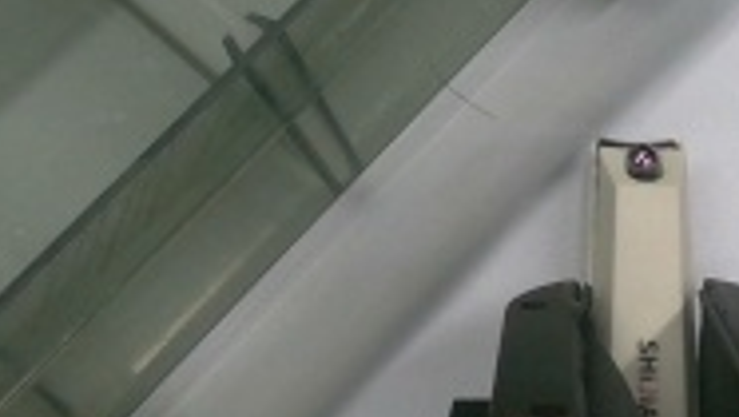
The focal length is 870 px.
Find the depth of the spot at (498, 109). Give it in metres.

Roughly 0.125m.

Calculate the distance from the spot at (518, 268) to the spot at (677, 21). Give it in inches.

Approximately 1.7in.

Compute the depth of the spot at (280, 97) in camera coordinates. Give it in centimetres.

The spot at (280, 97) sits about 9.3cm away.

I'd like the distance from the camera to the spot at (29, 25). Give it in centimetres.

Maybe 14.0cm.

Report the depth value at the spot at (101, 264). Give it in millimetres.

I'd say 88mm.

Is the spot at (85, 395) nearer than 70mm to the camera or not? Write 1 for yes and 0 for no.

0

